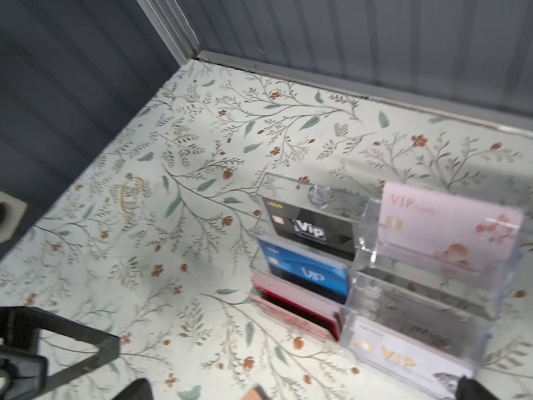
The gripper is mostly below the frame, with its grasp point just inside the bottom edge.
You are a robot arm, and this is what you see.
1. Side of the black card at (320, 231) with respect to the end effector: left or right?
right
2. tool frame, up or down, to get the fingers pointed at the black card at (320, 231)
down
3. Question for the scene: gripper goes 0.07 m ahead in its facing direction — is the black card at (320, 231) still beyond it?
yes
